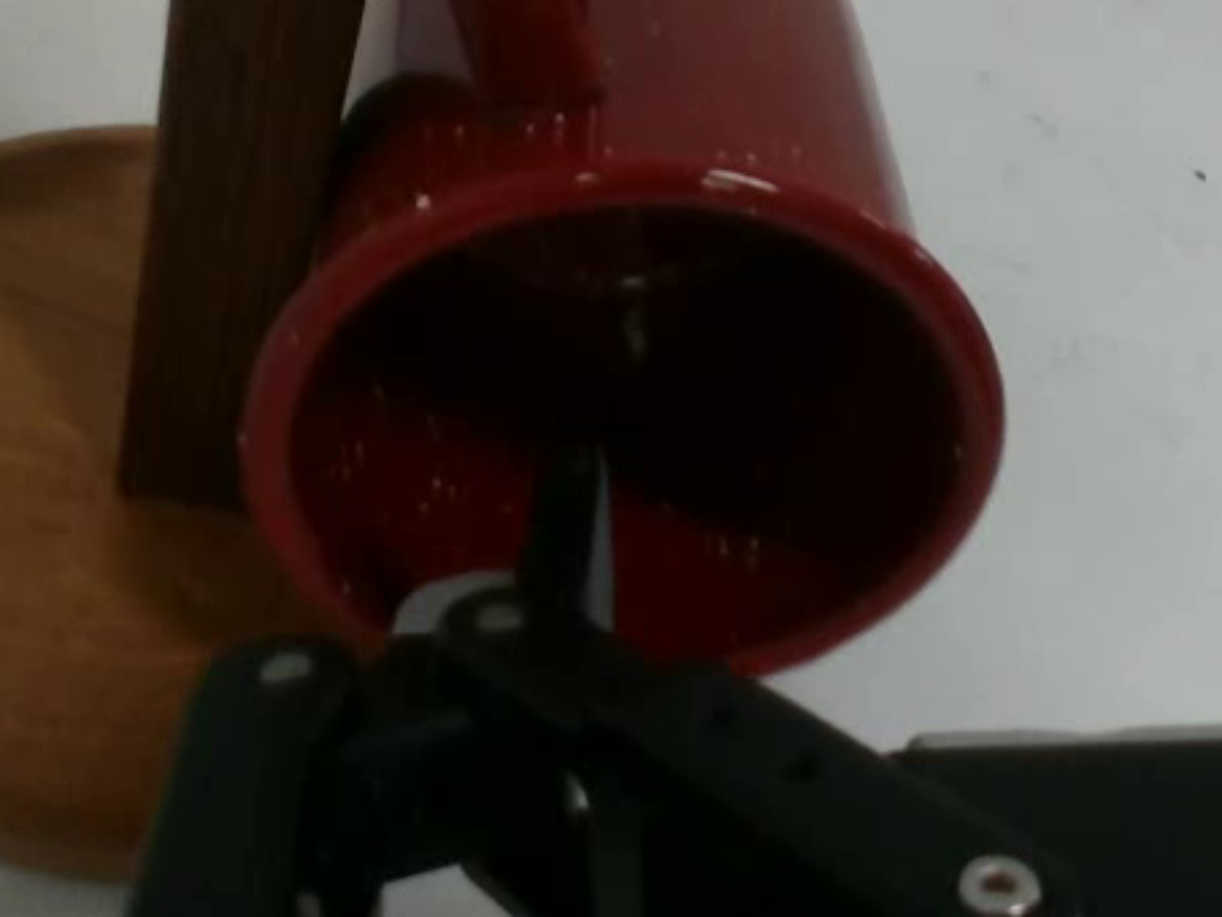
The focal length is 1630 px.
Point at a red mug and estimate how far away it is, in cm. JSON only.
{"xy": [761, 315], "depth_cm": 26.2}
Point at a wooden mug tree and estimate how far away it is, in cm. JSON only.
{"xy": [52, 301], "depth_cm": 28.7}
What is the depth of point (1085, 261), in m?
0.406
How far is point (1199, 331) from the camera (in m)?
0.397
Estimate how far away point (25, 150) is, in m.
0.299
